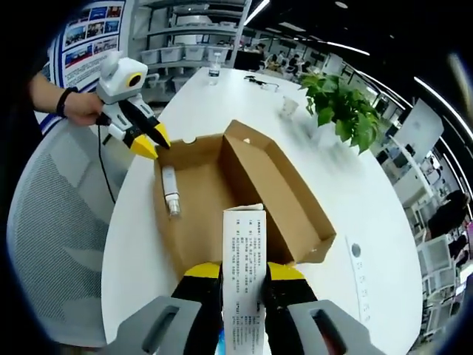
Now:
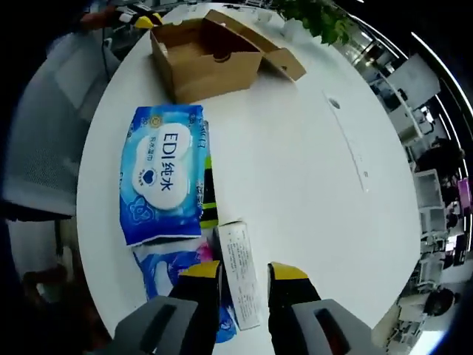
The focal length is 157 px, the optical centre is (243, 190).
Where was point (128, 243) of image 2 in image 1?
out of view
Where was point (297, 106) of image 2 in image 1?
[317, 280]
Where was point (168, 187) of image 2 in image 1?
out of view
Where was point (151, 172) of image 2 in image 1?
out of view
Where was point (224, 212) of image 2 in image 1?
out of view
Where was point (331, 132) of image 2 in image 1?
[344, 296]
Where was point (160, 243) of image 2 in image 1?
out of view
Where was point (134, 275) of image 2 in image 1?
out of view
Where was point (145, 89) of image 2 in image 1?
[156, 257]
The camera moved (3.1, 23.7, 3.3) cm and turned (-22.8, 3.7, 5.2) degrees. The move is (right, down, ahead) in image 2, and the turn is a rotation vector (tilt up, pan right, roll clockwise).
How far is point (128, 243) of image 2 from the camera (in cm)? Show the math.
Same point in image 1: out of view, so can't triangulate
Estimated depth ≈ 13.5 cm
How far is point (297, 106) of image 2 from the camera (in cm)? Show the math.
Same point in image 1: (317, 280)
Lens distortion: too large to triangulate
Estimated depth ≈ 28.7 cm
